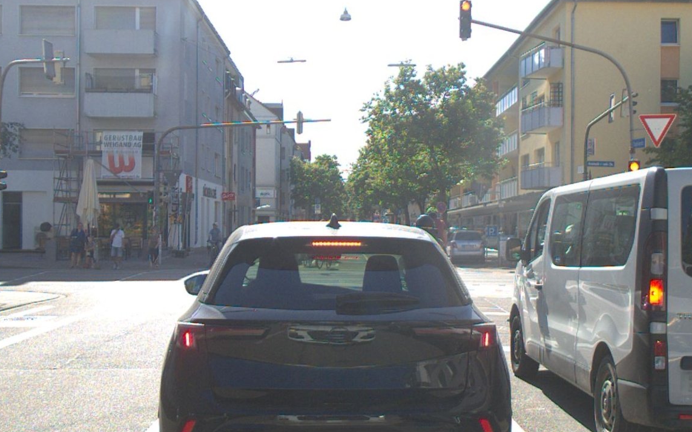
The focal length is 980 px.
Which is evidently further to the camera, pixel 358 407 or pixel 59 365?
pixel 59 365

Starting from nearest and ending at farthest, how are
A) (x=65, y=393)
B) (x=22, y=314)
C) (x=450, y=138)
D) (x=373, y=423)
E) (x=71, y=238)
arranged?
(x=373, y=423), (x=65, y=393), (x=22, y=314), (x=71, y=238), (x=450, y=138)

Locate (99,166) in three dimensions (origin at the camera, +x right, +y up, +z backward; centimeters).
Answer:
(-1143, 221, -4560)

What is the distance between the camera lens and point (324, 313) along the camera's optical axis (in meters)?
4.47

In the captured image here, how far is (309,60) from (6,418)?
40.2m

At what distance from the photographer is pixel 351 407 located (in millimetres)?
4556

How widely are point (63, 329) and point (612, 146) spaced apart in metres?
36.7

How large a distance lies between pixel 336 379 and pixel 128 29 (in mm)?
44978

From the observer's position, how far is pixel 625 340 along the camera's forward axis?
6731mm

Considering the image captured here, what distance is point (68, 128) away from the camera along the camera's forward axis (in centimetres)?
4690

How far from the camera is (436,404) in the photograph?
4.45m

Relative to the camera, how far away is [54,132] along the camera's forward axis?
47.1 metres

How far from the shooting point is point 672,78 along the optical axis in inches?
1862

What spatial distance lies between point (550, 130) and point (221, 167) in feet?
73.1

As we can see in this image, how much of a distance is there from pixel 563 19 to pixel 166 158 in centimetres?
2020

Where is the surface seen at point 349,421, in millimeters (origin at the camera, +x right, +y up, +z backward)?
(13, -881, -4398)

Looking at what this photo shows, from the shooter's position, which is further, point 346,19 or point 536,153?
point 536,153

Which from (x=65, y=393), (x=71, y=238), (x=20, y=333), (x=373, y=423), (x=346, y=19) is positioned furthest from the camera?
(x=71, y=238)

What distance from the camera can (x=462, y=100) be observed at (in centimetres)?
5340

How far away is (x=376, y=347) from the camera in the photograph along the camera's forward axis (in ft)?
14.6

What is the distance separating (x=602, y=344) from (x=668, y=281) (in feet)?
3.62

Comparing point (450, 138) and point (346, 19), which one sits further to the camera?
point (450, 138)

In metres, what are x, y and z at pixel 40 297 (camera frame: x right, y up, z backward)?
(-6.81, -1.75, -21.87)
